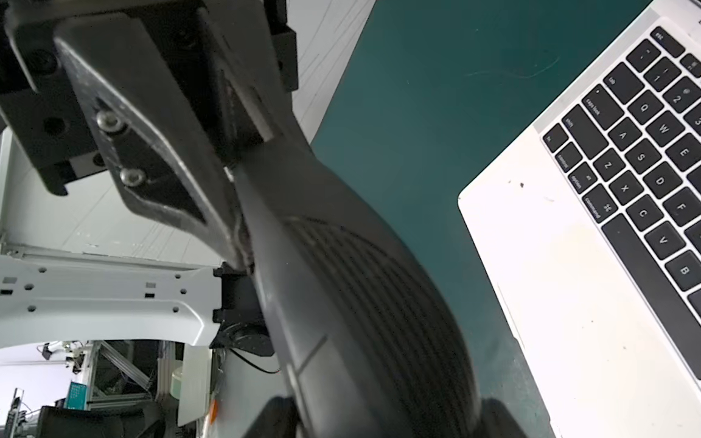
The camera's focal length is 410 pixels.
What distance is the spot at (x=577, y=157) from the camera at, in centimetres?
That's 28.7 centimetres.
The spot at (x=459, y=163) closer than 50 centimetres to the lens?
yes
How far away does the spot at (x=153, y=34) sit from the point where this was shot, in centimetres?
Around 12.1 centimetres.
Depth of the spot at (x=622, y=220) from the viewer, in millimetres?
Approximately 255 millimetres.
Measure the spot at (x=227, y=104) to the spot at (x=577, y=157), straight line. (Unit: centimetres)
My estimate is 26.1 centimetres.
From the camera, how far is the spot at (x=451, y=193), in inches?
About 15.2 inches.
